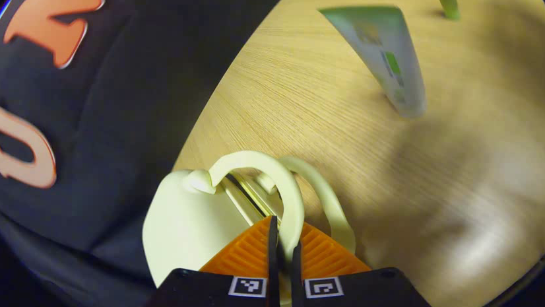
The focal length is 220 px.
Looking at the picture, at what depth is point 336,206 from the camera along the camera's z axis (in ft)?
0.50

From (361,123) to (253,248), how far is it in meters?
0.18

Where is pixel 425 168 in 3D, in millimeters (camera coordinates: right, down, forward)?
(137, 20, 153)

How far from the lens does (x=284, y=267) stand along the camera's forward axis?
0.10 metres

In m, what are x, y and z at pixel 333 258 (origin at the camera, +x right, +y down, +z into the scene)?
(0.030, 0.063, 0.095)

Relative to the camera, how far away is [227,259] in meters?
0.10

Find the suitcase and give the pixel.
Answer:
(184,218)

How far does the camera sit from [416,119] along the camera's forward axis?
16.7 cm

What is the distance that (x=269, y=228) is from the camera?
0.416 feet

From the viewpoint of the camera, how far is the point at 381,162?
189 mm

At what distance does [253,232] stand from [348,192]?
0.407 ft

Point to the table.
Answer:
[488,166]

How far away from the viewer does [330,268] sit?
0.09 metres

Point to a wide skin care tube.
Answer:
(385, 57)

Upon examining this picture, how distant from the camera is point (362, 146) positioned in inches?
8.19

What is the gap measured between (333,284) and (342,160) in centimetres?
17.1

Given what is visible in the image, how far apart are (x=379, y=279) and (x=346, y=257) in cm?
2.9
